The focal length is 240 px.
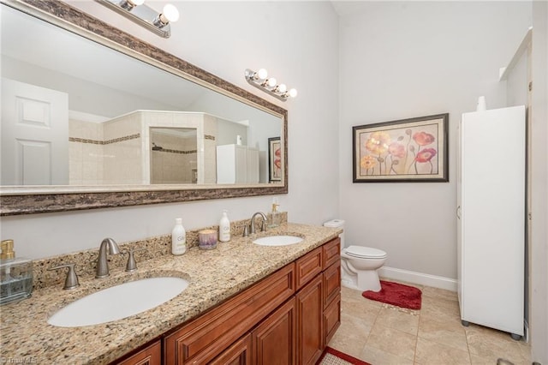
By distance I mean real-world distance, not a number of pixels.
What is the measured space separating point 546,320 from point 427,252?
235cm

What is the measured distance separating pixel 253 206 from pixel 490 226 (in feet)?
5.93

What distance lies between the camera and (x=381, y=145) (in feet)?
9.57

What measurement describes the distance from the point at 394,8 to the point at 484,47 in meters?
1.10

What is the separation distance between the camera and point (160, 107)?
1.22 metres

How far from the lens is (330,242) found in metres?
1.67

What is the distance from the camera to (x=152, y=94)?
1188 mm

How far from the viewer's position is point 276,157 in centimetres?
204

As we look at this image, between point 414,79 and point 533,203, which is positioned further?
point 414,79

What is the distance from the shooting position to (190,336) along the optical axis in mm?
707

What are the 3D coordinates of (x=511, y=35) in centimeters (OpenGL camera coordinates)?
(230, 142, -231)

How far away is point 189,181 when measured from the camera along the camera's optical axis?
1.34m

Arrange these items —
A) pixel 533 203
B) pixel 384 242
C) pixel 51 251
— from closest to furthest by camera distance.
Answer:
pixel 533 203, pixel 51 251, pixel 384 242

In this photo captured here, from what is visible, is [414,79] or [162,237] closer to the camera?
[162,237]

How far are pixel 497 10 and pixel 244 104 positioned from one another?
2.74 meters

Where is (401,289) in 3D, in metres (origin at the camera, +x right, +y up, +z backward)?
(1.38, -1.16, -2.60)

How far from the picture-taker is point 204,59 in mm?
1452

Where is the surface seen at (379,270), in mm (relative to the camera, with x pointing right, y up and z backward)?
(1322, -1097, -2990)

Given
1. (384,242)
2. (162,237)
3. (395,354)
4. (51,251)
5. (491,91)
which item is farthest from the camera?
(384,242)

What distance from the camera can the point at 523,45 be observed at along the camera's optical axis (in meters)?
1.70

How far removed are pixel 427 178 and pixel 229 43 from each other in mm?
2443

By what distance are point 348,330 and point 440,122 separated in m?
2.29
